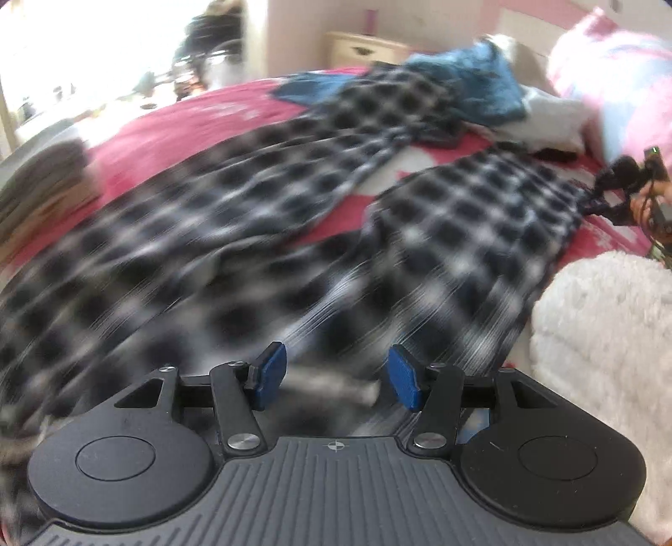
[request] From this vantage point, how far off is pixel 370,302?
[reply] 25 centimeters.
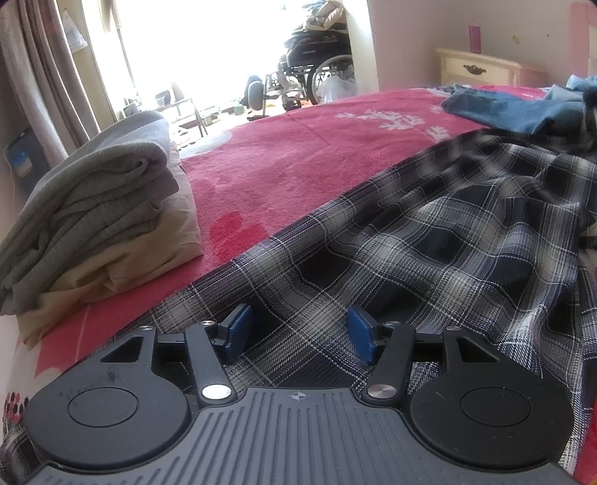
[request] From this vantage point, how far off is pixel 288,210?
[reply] 24 centimeters.
